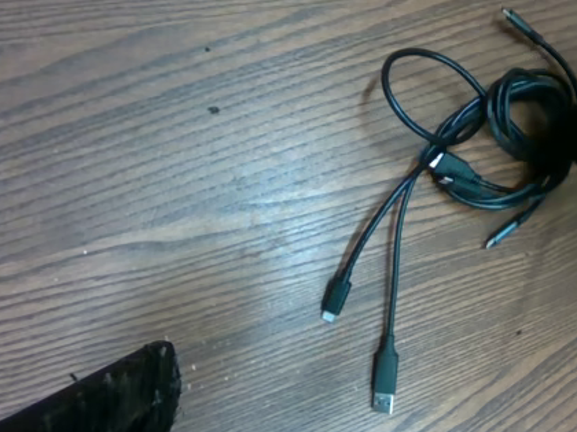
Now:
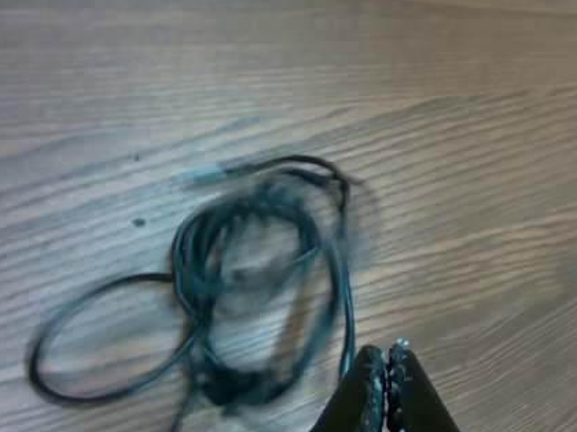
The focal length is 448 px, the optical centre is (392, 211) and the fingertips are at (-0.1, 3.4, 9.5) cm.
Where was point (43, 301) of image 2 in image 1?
[138, 179]
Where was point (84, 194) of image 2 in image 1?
[163, 83]
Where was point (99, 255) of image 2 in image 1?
[182, 140]
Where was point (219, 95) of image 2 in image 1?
out of view
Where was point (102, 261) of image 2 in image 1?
[184, 145]
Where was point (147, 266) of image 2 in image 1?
[224, 151]
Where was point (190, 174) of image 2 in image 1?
[256, 65]
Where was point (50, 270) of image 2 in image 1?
[141, 152]
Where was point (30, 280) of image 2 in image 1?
[126, 161]
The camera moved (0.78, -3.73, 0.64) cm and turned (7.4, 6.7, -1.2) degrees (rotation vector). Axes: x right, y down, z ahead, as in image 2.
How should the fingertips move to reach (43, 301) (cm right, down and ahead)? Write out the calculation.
In image 1: (138, 179)
Lens distortion: small
With the camera's turn undone = (138, 179) rotated by (-7.4, -6.7, 1.2) degrees = (64, 230)
Shift in y = 230 - 301 = -71 px
Pixels from centre = 230 - 211 = 19 px
Depth = (focal length * move down - pixels from centre * move ahead) / shift = (448 * (-3.73) - 19 * 0.64) / (-71) = (-1671.04 - 12.16) / (-71) = -1683.2 / (-71) = 23.7 cm
Right of the camera: about -18.7 cm
Down from the camera: about 4.8 cm
Offset = (right, down, depth) - fingertips = (-18.7, 4.8, 23.7) - (-0.1, 3.4, 9.5) = (-18.6, 1.4, 14.2) cm
Between the fingers? no
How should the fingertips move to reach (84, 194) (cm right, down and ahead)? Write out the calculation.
In image 1: (163, 83)
Lens distortion: small
With the camera's turn undone = (163, 83) rotated by (-7.4, -6.7, 1.2) degrees = (103, 132)
Shift in y = 132 - 194 = -62 px
Pixels from centre = 132 - 211 = -79 px
Depth = (focal length * move down - pixels from centre * move ahead) / shift = (448 * (-3.73) - (-79) * 0.64) / (-62) = (-1671.04 - (-50.56)) / (-62) = -1620.48 / (-62) = 26.1 cm
Right of the camera: about -18.2 cm
Down from the camera: about -1.0 cm
Offset = (right, down, depth) - fingertips = (-18.2, -1.0, 26.1) - (-0.1, 3.4, 9.5) = (-18.1, -4.4, 16.6) cm
Between the fingers? no
